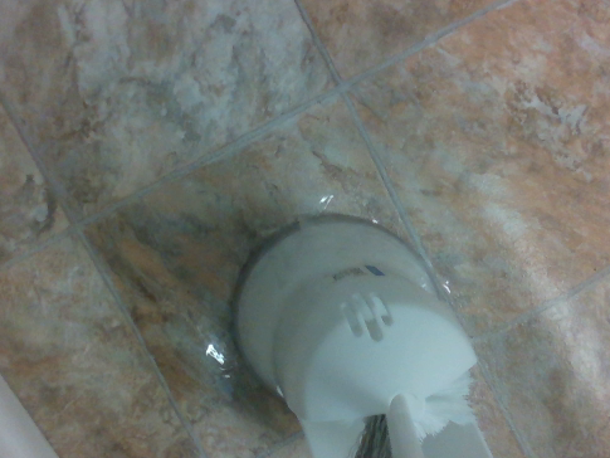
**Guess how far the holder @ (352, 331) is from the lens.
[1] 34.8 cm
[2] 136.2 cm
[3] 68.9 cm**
[1] 34.8 cm

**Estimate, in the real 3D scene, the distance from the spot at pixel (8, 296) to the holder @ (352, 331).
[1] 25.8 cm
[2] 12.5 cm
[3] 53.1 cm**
[1] 25.8 cm

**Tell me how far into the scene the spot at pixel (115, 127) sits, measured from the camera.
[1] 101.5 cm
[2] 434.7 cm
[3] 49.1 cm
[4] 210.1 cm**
[3] 49.1 cm

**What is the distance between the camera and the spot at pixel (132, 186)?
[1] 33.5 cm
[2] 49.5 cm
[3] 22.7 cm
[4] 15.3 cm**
[2] 49.5 cm

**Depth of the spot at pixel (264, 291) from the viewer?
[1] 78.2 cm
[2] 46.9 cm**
[2] 46.9 cm

